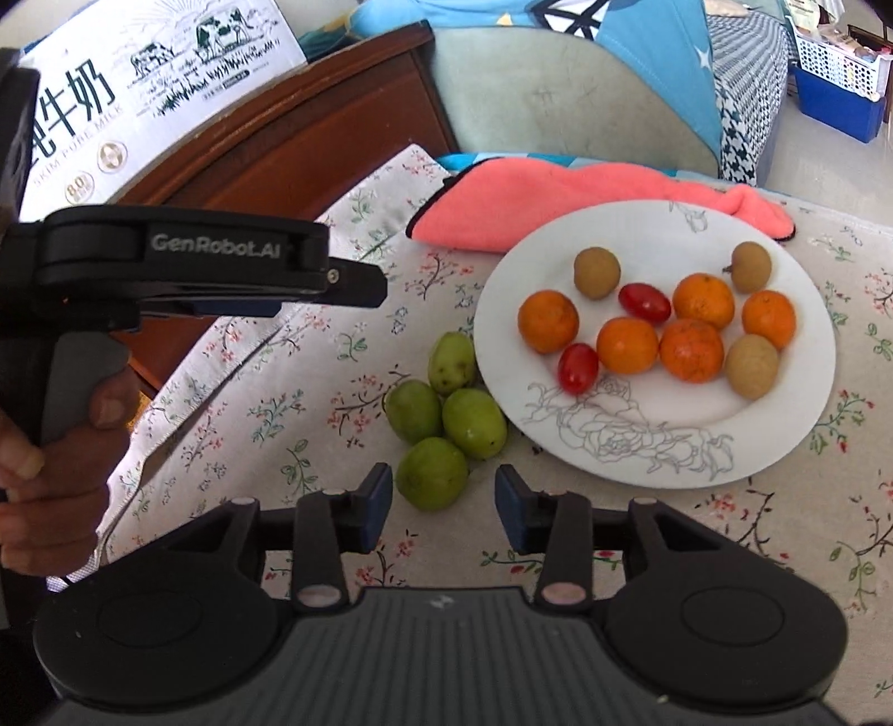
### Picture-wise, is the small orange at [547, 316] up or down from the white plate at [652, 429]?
up

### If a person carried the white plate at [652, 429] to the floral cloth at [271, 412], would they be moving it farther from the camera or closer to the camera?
farther

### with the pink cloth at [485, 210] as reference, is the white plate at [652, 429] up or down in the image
down

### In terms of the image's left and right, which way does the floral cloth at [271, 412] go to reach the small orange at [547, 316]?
right

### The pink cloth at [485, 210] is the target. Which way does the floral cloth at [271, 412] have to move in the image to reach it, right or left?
right

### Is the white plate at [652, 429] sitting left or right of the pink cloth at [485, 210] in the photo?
right

